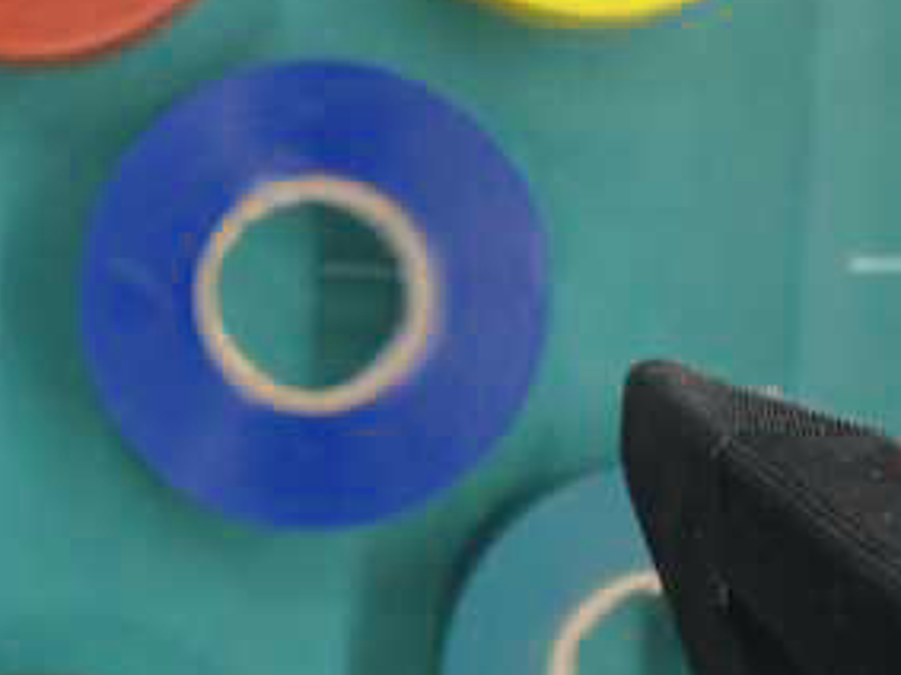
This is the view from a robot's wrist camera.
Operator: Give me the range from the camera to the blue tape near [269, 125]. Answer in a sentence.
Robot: The blue tape near [269, 125] appears at a camera distance of 32.9 cm.
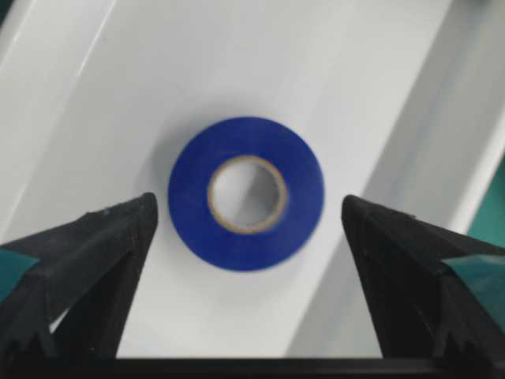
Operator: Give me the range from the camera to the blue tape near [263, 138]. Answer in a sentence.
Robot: The blue tape near [263, 138] appears at a camera distance of 23.8 cm.
